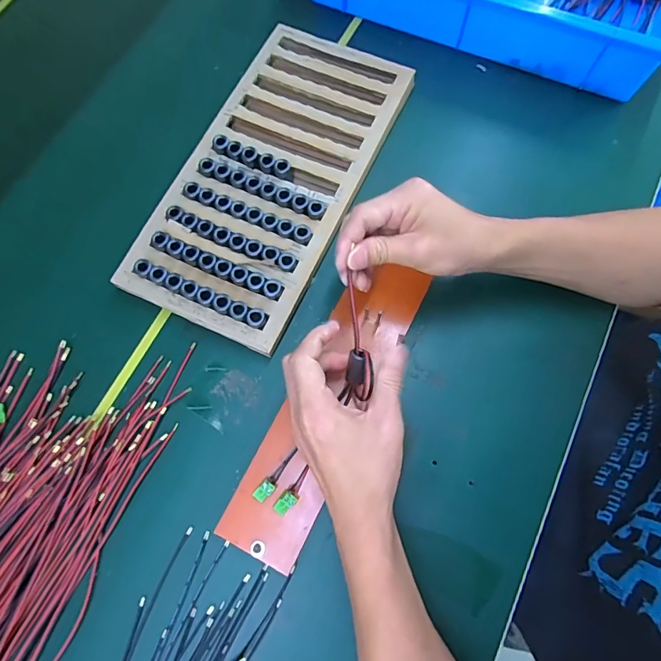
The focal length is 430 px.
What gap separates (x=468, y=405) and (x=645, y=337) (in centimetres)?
16.0

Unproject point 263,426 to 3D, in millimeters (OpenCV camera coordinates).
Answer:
(-63, 89, 396)

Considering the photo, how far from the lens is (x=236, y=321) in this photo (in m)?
0.40

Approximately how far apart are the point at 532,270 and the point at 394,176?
0.24 m

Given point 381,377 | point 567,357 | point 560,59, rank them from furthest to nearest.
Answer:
point 560,59, point 567,357, point 381,377

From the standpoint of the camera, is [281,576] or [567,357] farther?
[567,357]

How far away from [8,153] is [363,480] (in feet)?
2.41

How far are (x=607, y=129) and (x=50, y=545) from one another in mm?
686

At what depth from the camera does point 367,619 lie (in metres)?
0.29

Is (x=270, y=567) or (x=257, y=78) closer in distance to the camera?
(x=270, y=567)

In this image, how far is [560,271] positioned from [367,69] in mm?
310

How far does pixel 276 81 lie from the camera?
47.4cm

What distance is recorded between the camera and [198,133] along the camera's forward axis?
1.855 ft

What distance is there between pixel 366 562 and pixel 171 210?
358 millimetres

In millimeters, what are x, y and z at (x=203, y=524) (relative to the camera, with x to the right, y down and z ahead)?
(-110, 169, 372)

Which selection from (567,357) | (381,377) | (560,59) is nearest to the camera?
(381,377)

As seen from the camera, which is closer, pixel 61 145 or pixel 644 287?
pixel 644 287

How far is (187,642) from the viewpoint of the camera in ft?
1.13

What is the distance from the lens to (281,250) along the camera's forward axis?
0.42 metres

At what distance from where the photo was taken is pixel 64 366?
1.341ft

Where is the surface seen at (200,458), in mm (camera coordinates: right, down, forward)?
(-118, 116, 386)

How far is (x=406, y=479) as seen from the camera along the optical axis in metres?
0.38

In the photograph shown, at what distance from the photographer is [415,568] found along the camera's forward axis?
13.89 inches
